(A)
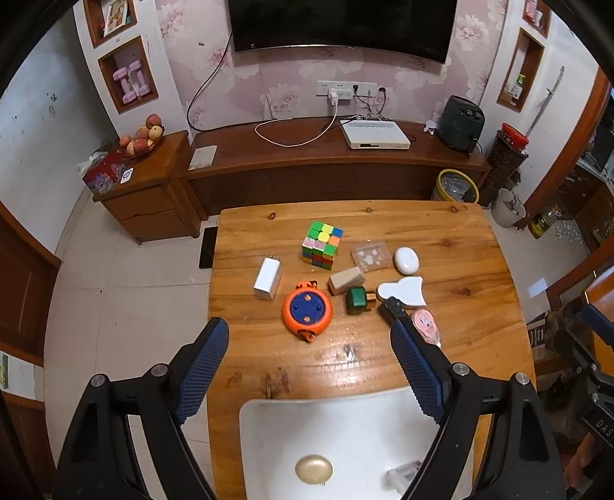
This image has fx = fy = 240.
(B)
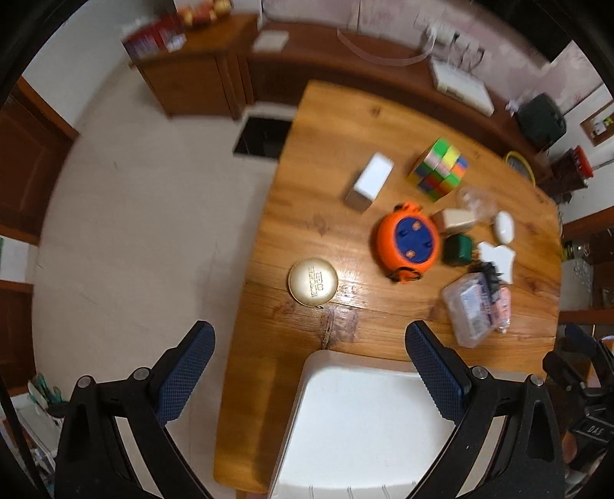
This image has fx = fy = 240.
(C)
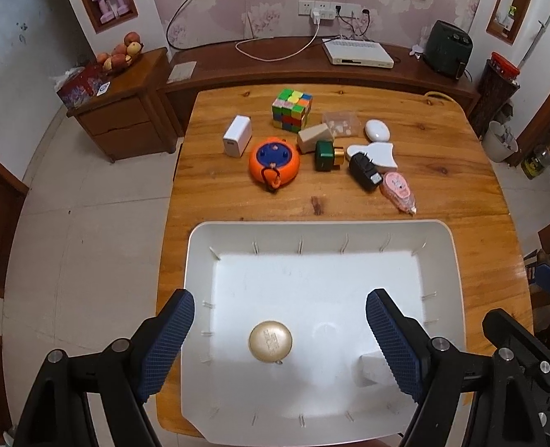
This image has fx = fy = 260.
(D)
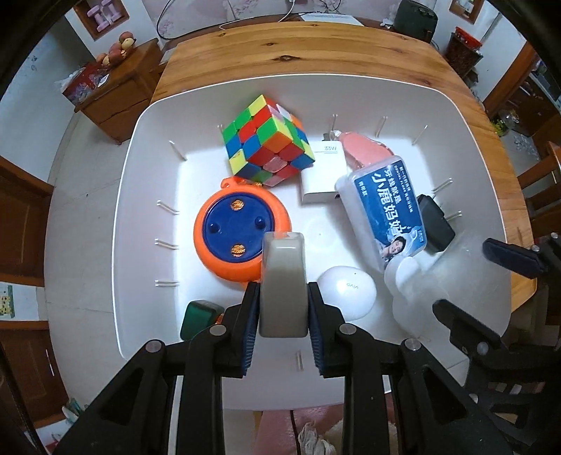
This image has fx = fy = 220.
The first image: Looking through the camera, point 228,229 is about 18in away.
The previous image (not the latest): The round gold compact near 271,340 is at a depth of 11in.
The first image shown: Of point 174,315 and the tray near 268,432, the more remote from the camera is point 174,315.
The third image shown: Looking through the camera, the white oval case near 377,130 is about 16in away.
